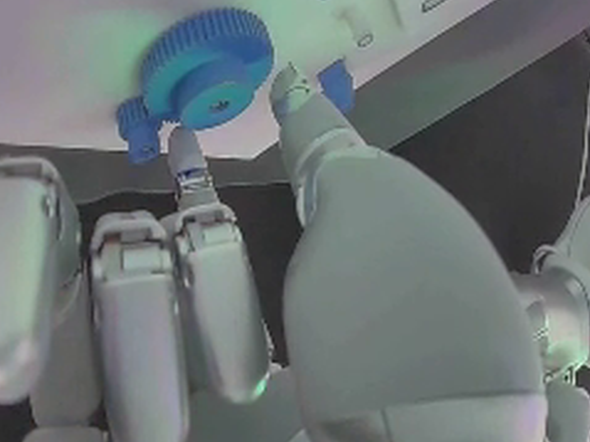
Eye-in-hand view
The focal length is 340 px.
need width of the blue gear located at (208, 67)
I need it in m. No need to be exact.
about 0.06 m

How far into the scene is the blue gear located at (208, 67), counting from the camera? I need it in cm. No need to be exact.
about 13 cm

